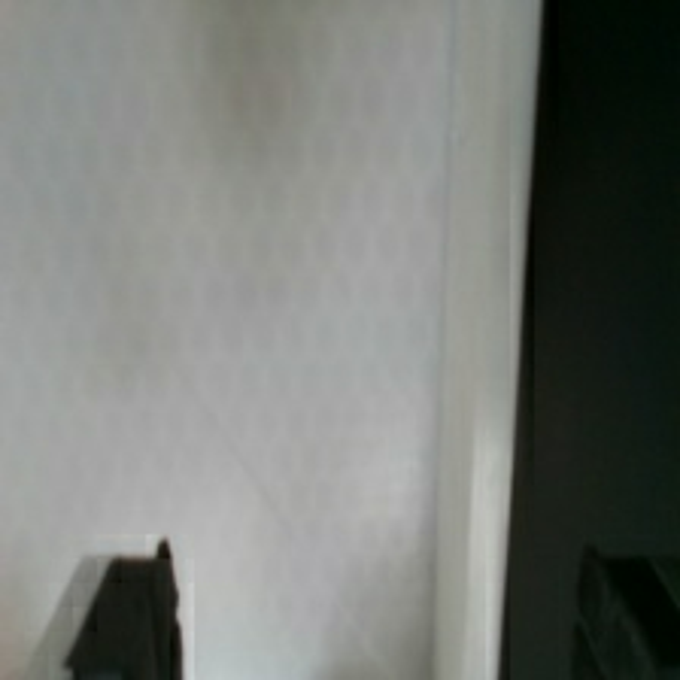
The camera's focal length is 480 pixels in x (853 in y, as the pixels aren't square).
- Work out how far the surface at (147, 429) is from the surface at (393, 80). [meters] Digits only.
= 0.070
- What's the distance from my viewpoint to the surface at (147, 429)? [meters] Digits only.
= 0.110
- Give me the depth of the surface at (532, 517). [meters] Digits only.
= 0.119
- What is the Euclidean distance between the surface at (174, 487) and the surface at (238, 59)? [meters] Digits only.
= 0.057
